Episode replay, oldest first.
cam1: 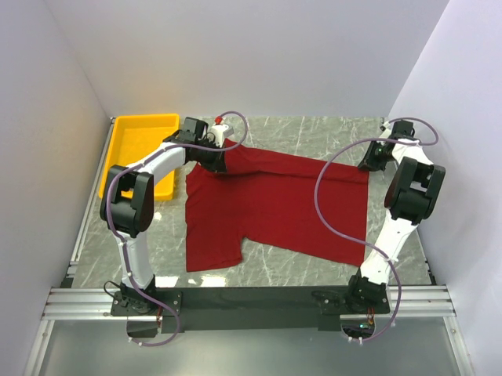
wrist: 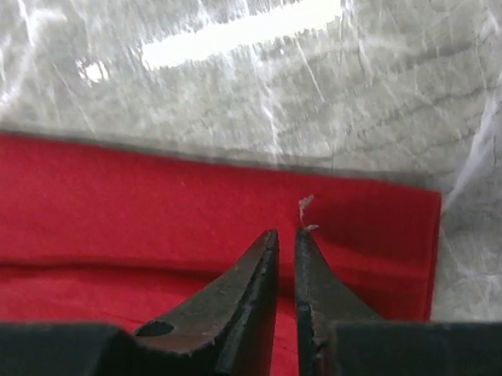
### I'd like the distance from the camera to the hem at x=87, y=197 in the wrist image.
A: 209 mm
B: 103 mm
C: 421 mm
A

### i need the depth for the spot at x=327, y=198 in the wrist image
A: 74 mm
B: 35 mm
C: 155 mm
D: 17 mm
C

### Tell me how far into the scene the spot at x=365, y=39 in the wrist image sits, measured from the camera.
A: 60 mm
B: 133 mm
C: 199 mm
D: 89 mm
B

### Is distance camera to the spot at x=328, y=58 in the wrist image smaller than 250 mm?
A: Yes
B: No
A

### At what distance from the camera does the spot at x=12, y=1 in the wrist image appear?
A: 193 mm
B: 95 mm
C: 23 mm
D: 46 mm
A

